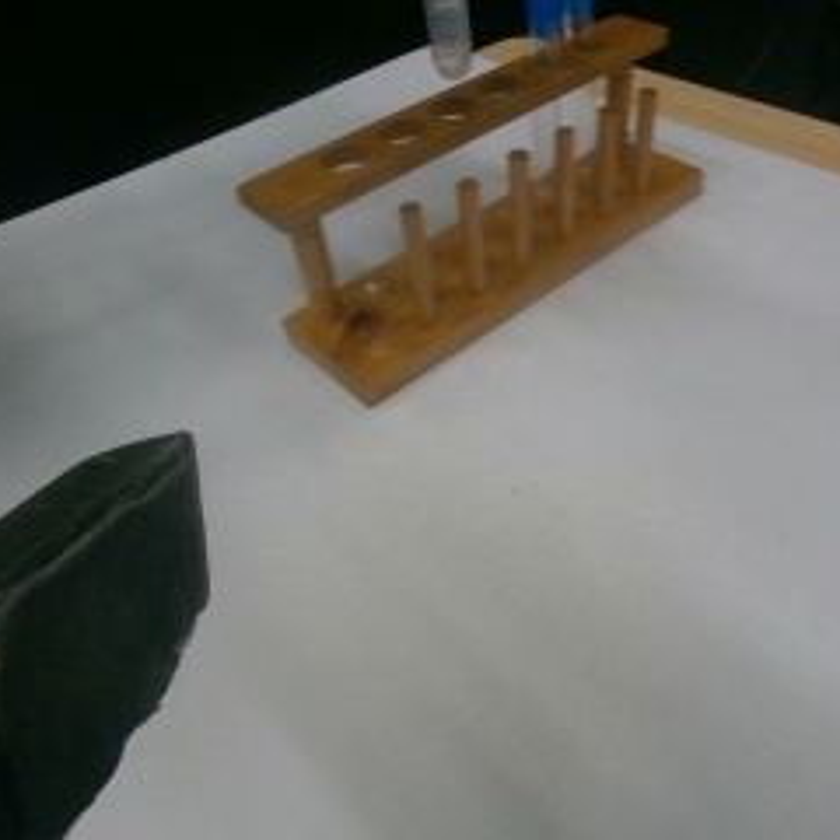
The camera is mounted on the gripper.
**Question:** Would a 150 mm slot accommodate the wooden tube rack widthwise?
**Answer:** yep

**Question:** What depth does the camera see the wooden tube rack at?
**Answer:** approximately 351 mm

